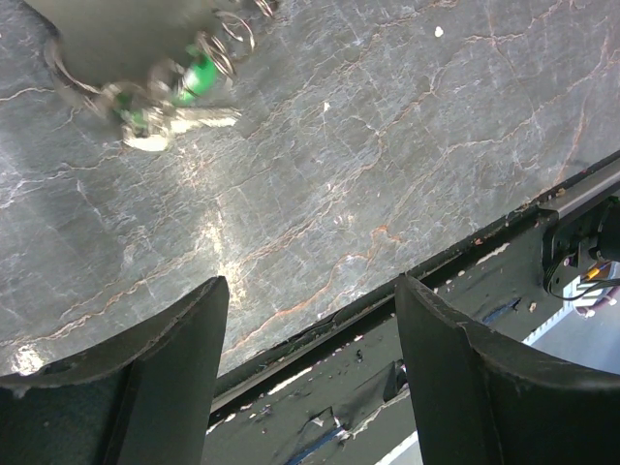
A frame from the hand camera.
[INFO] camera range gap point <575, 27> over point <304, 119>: 4.7 inches.
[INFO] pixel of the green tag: <195, 77>
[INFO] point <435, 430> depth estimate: 4.0 inches.
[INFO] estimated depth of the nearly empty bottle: Not in this picture.
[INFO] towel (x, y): Not in this picture.
